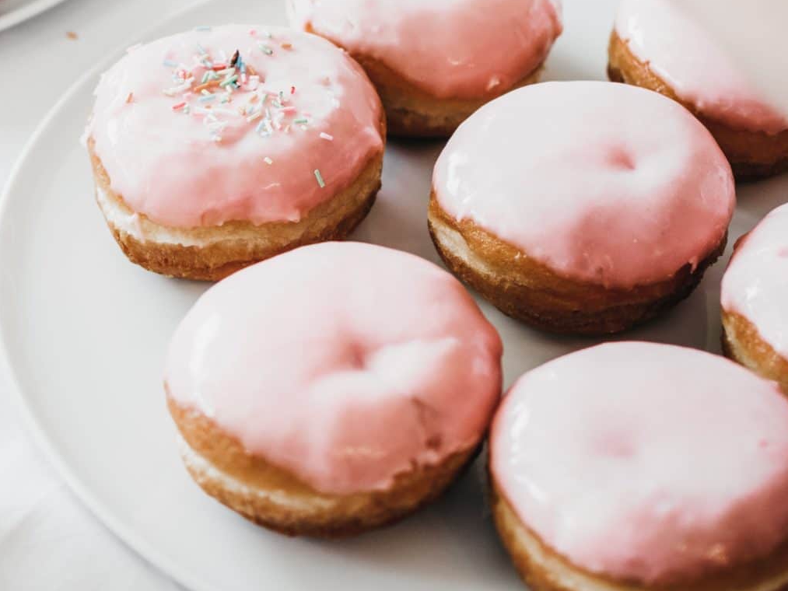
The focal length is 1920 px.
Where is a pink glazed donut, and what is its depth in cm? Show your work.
Position in the image: (332, 389)
Edges: (176, 421), (501, 351)
Size in pixels = √((501 − 176)² + (421 − 351)²) = 332 px
Actual size ≈ 8.1 cm
Distance from the camera = focal length × actual size ÷ size in pixels = 1920 × 8.1 ÷ 332 = 46.8 cm
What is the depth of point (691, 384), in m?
0.46
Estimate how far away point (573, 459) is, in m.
0.45
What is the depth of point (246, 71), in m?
0.55
